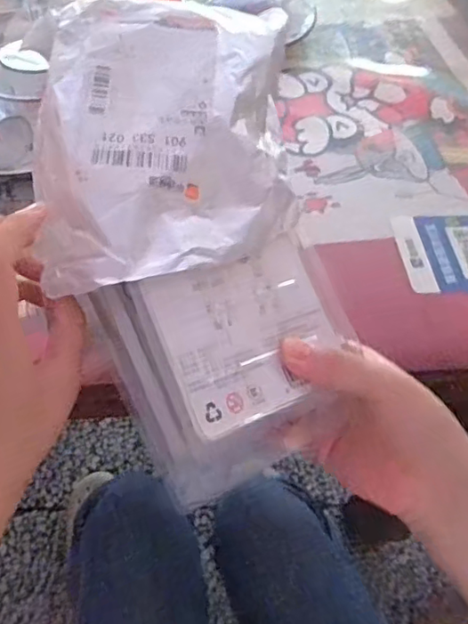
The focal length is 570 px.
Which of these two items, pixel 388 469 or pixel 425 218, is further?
pixel 425 218

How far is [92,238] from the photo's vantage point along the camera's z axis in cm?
28.4

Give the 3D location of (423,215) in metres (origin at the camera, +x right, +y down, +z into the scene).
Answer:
(0.158, -0.086, 0.516)

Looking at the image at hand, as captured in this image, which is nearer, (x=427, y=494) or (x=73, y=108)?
(x=73, y=108)

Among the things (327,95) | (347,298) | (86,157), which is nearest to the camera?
(86,157)

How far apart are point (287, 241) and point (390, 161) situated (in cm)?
25.5

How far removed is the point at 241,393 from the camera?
0.303m

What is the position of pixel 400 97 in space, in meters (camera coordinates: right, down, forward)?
(0.168, -0.224, 0.603)

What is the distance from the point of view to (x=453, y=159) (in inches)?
22.12

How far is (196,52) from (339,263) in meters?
0.228

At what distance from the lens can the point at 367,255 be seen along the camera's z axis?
1.611 ft

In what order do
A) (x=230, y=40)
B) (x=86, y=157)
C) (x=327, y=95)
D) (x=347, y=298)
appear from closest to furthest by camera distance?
(x=86, y=157)
(x=230, y=40)
(x=347, y=298)
(x=327, y=95)

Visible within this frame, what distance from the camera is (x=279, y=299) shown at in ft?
1.105

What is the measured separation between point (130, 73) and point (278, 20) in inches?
4.38

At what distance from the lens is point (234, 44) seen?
32.2cm

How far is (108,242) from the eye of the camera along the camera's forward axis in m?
0.277

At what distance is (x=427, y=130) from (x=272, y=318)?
13.85 inches

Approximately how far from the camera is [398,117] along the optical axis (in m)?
0.588

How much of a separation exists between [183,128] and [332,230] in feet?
0.762

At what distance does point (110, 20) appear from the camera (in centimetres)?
31.5

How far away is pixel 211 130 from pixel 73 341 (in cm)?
13.5

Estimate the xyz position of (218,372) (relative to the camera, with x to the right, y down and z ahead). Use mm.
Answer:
(-10, 29, 298)
